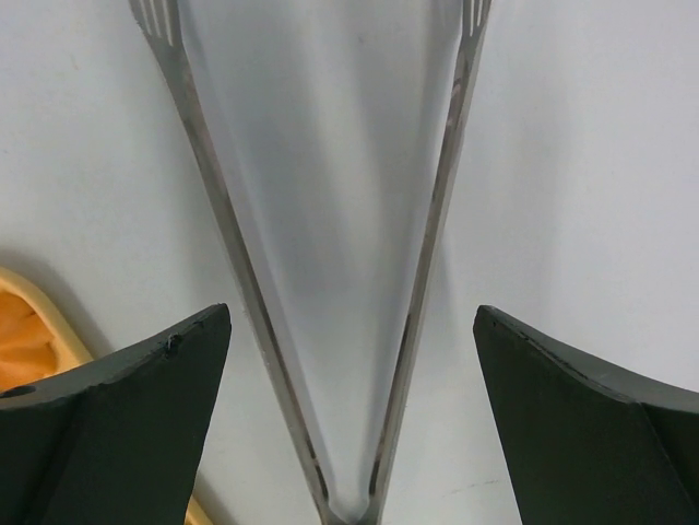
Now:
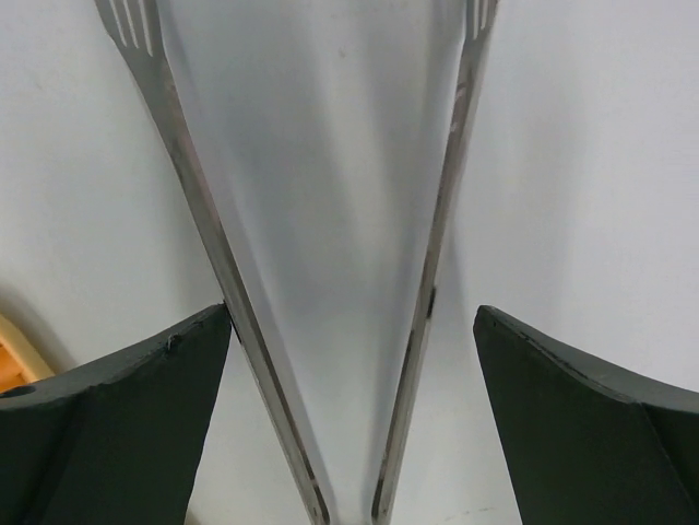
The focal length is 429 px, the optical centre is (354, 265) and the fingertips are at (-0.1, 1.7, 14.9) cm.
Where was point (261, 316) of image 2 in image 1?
[269, 300]
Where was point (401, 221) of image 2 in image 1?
[398, 216]
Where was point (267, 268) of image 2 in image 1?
[275, 255]
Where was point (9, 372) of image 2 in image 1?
[40, 339]
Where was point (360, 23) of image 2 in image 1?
[365, 21]
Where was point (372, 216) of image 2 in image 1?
[372, 210]
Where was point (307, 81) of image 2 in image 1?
[313, 76]
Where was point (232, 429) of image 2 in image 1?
[242, 407]
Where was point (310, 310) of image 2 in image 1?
[314, 296]
